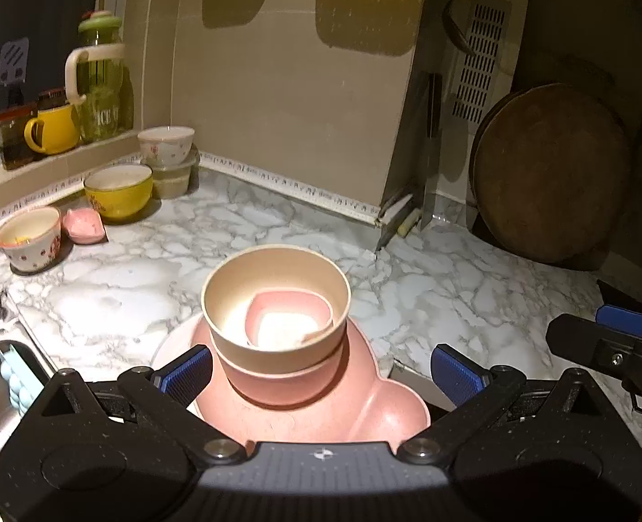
- the white floral bowl located at (167, 145)/the pink eared plate located at (385, 411) farther from lens: white floral bowl
- the small pink heart dish located at (288, 316)/the round wooden board located at (549, 172) farther from lens: round wooden board
- the yellow bowl located at (119, 190)/the cream bowl located at (235, 313) farther from lens: yellow bowl
- the pink bowl located at (276, 384)/the marble counter located at (440, 281) farther from lens: marble counter
- the surface at (447, 28)/the surface at (122, 359) farther from lens: surface at (447, 28)
- the surface at (255, 276)/the surface at (389, 140) farther from lens: surface at (389, 140)
- distance camera to the surface at (120, 337) (centimeters): 32.9
